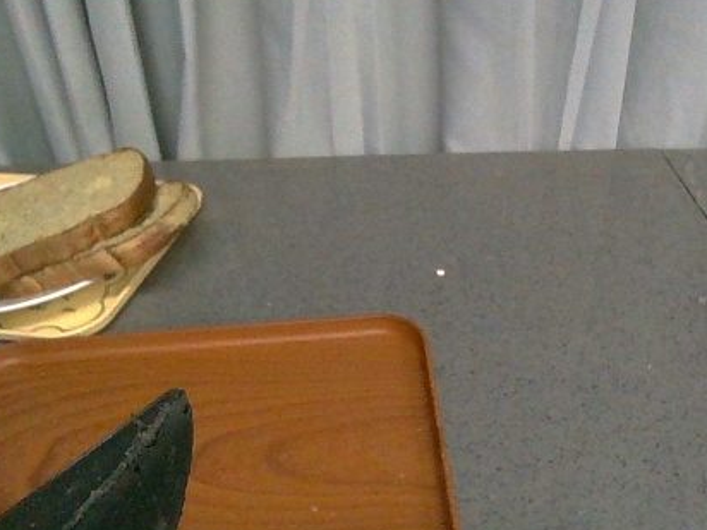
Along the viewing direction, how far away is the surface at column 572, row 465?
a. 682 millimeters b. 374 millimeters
b. 374 millimeters
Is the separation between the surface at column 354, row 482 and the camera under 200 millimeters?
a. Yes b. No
b. No
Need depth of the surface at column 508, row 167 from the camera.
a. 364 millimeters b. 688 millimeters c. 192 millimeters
b. 688 millimeters
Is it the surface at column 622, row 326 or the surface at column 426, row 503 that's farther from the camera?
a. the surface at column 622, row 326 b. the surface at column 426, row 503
a. the surface at column 622, row 326
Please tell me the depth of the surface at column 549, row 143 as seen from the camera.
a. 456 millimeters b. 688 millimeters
b. 688 millimeters
